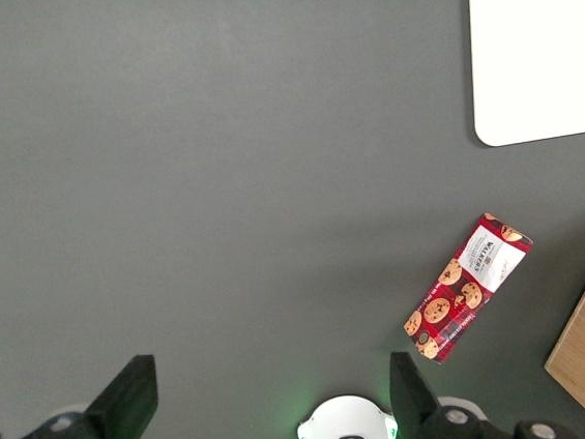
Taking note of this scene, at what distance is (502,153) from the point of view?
61.2 centimetres

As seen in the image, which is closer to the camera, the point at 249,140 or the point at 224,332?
the point at 249,140

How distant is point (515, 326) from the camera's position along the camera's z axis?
0.69 m

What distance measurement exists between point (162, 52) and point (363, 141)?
0.32 meters

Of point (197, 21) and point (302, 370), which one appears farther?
point (302, 370)

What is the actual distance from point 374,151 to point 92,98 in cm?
42.8

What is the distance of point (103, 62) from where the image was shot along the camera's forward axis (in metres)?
0.59

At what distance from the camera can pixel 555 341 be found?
69.4 centimetres

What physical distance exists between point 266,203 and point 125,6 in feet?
1.12

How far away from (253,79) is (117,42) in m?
0.20

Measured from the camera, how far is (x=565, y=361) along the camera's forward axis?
64.7cm

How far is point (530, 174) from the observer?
619 millimetres

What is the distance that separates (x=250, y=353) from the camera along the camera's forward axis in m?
0.71

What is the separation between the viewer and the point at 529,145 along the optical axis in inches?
23.92

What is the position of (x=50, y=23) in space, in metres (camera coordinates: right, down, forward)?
(-0.341, -0.276, 0.574)

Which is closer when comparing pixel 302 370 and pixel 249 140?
pixel 249 140

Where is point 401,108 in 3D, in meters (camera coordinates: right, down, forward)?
(0.162, -0.166, 0.598)
